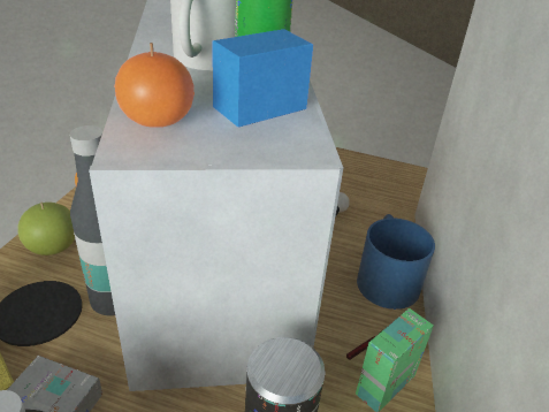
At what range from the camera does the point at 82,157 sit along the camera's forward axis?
19.83 inches

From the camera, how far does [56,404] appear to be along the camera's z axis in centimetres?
49.4

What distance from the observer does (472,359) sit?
17.62 inches

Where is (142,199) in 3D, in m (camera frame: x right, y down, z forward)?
(-0.101, -0.005, 0.396)

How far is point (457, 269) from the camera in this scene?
0.532 m

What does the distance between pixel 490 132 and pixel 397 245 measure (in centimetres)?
24.7

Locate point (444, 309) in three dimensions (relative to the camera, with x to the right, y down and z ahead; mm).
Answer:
(187, 113, 560)

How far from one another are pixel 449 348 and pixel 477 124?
23.4 centimetres

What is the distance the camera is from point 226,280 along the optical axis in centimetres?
45.7

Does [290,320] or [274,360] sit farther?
[290,320]

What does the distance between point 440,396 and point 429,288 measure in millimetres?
148

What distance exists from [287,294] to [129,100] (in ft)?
0.718

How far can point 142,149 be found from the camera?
404 millimetres

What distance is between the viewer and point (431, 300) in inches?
24.72

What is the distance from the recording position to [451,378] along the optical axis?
50.0cm
